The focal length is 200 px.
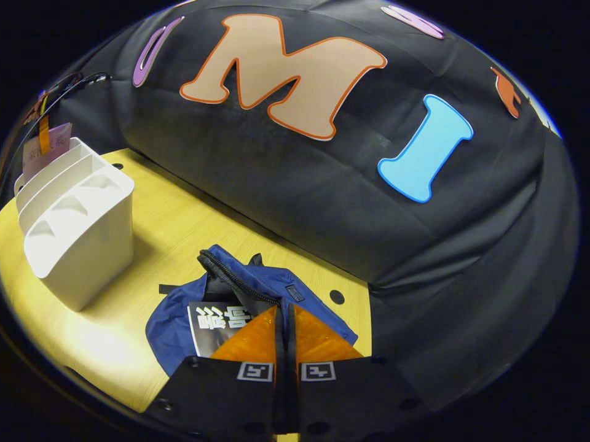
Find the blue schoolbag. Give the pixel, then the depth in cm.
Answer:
[173,318], 23.2 cm

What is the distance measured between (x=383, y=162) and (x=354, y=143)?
7.0 centimetres

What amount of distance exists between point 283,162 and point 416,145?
0.923 feet

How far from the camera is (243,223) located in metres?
0.563

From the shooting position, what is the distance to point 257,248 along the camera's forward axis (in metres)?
0.510

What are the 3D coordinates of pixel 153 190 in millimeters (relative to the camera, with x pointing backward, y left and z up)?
(-469, 417, 107)

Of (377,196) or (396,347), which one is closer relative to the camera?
(377,196)

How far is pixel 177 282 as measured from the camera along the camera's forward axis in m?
0.318

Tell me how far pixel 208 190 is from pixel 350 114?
422 mm

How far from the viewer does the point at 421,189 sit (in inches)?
13.67

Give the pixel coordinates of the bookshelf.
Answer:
(77,227)

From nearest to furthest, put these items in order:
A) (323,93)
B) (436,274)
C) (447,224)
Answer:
(323,93)
(447,224)
(436,274)

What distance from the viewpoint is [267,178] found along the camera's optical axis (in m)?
0.434

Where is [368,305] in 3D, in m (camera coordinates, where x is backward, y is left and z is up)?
(-0.526, -0.230, -0.293)

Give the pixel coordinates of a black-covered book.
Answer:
(216, 326)

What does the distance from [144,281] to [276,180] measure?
1.216ft

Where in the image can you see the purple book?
[60, 141]

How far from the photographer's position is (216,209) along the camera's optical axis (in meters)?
0.551

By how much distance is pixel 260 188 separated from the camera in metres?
0.456

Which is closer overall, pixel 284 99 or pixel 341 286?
pixel 284 99

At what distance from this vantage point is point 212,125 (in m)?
0.373
